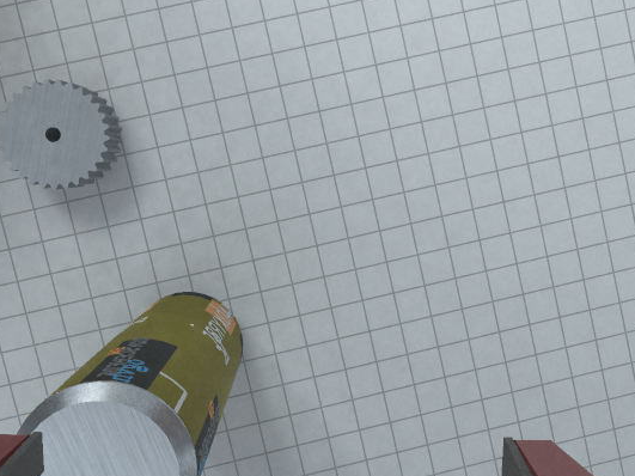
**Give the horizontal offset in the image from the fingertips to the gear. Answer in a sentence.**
The lateral offset of the gear from the gripper fingertips is 0.120 m to the left.

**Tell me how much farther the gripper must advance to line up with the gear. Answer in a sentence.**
The gear lies ahead of the gripper tips, along the gripper axis, by 0.179 m.

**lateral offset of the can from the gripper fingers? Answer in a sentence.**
Centering the tool tip on the can calls for a sideways translation of 0.043 m to the left.

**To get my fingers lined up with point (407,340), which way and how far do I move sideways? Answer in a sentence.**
The left-right offset of point (407,340) with respect to the end effector is 0.046 m to the right.

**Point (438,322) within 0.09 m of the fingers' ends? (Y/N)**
N

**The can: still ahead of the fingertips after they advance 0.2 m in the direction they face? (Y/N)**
N

